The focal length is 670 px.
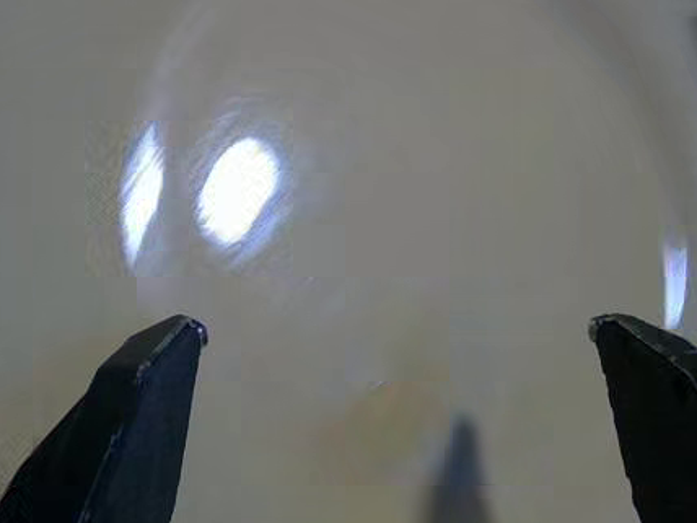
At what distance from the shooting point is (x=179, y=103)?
0.13 m

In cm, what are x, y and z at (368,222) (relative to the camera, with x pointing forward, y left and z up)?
(14.0, -0.4, 0.8)

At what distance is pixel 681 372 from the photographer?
0.281 ft

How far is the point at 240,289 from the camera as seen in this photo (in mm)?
129

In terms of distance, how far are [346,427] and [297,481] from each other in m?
0.01

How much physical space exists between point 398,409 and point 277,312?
3.2 cm

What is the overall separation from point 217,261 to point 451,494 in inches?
2.59

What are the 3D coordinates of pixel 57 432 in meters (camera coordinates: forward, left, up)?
(0.075, 0.033, -0.019)

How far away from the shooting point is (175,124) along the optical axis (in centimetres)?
13.0

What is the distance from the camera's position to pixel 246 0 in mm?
141

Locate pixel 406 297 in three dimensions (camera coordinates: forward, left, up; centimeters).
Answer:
(14.0, -1.2, -0.7)

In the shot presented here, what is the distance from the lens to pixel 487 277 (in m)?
0.15

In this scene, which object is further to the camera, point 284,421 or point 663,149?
point 663,149

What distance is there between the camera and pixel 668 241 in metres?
0.18

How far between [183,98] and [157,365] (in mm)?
64

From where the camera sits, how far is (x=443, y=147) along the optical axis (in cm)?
15.3

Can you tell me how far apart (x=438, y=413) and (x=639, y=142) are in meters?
0.10

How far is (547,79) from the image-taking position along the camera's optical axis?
17.3 centimetres
